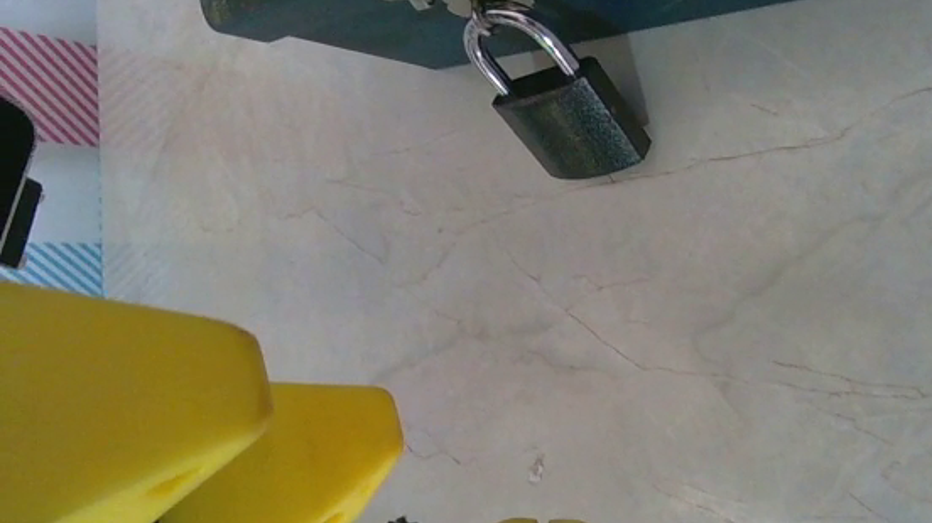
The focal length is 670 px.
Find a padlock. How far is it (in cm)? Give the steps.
Pixel: (568, 113)
Endpoints: (484, 10), (616, 170)
Size in the image = sqrt((616 - 484)^2 + (170 - 10)^2) = 207 px
Physical size: about 5.0 cm
Depth = focal length * physical size / size in the image = 670 * 5.0 / 207 = 16.2 cm
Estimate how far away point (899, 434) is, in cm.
13.3
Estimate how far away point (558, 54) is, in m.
0.15
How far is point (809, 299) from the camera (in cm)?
14.4
